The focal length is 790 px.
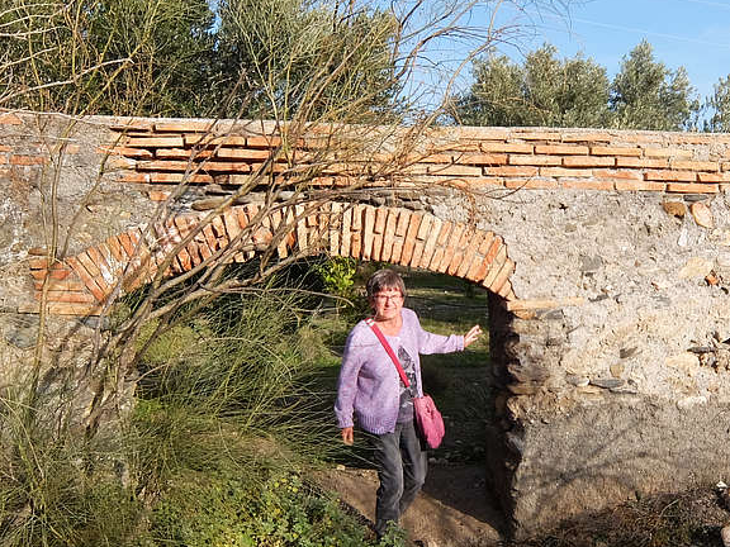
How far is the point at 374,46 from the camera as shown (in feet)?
15.0

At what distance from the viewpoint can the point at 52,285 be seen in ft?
14.6

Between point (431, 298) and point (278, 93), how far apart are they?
1007 centimetres

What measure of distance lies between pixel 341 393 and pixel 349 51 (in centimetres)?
196

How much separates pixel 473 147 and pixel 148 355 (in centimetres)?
224

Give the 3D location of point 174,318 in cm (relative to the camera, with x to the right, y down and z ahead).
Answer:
(-107, 25, 450)

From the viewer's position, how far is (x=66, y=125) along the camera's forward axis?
4.47 metres

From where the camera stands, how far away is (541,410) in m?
4.68

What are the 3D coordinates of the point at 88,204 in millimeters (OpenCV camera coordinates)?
(-1539, -384, 4509)

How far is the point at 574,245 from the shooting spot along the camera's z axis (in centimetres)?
468

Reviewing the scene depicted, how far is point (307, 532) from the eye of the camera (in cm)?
400

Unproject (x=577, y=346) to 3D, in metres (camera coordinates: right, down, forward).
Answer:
(1.28, 0.44, 4.67)

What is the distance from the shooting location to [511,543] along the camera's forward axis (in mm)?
4769

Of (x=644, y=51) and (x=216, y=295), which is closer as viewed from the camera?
(x=216, y=295)

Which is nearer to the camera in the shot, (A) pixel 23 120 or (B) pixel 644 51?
(A) pixel 23 120

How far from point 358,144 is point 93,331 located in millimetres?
1796

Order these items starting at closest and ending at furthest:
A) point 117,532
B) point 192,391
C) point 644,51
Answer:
point 117,532
point 192,391
point 644,51

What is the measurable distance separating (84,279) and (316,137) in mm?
1505

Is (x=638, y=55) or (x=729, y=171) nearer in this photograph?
(x=729, y=171)

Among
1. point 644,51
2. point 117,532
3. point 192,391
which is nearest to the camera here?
point 117,532

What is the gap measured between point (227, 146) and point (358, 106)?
77 centimetres

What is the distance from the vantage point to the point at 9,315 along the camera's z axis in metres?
4.48

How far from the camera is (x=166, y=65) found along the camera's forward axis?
31.3 feet
